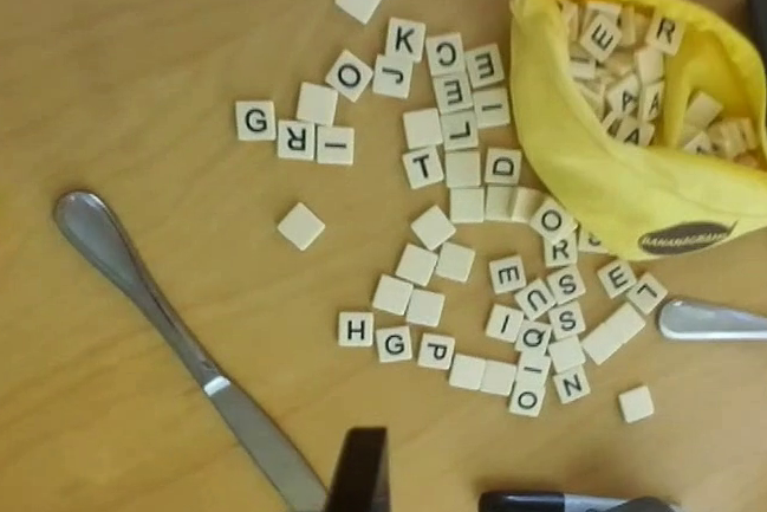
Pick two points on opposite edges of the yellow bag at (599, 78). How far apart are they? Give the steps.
Real span ≈ 12.1 cm
Opposite edges: (512, 108), (736, 32)
Span in pixels = √((736 - 512)² + (108 - 32)²) = 237 px
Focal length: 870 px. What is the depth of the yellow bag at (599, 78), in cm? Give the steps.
Depth = focal length × real span / span in pixels = 870 × 12.1 / 237 = 44.4 cm
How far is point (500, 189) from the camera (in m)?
0.47
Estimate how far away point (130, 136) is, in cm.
43.7
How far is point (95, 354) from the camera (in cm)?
46.5
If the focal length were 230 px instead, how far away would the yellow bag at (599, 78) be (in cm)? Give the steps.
Depth = focal length × real span / span in pixels = 230 × 12.1 / 237 = 11.7 cm
